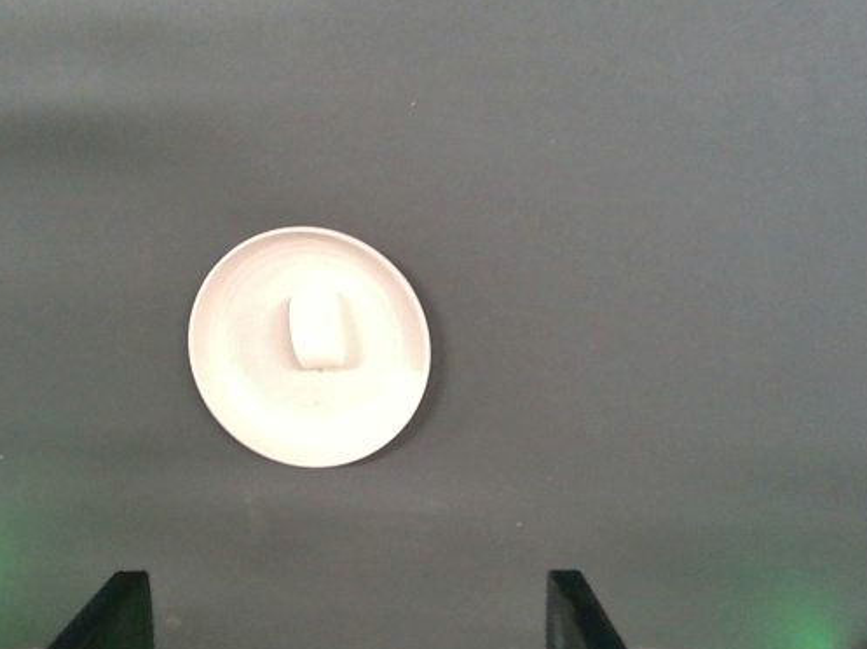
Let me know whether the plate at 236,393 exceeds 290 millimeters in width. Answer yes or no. No
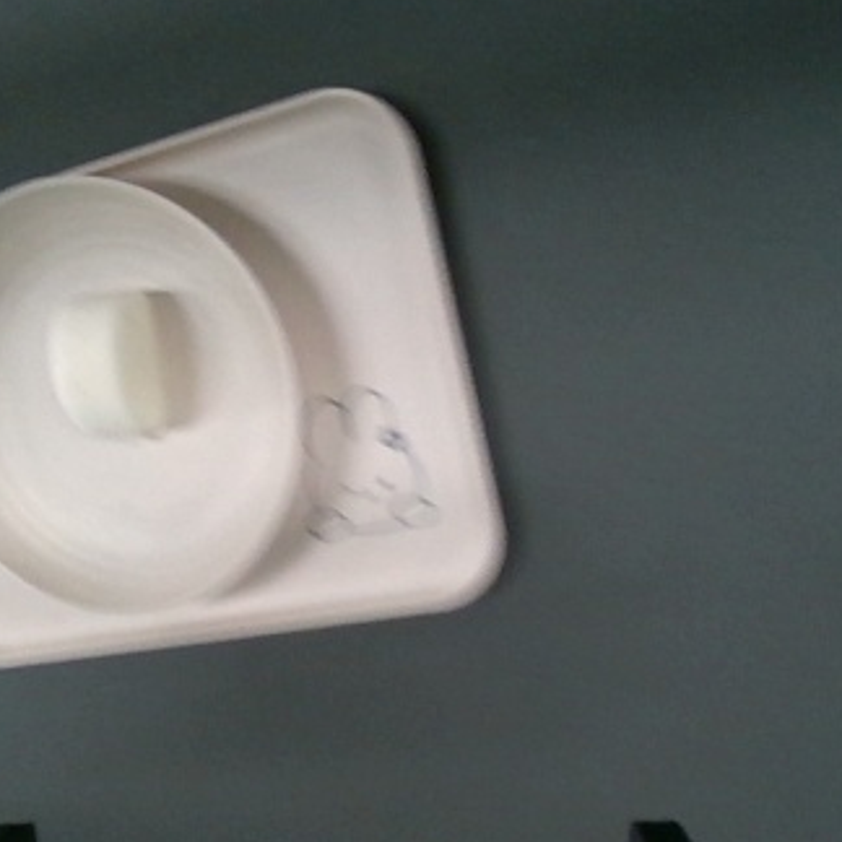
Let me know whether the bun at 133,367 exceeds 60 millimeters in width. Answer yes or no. No
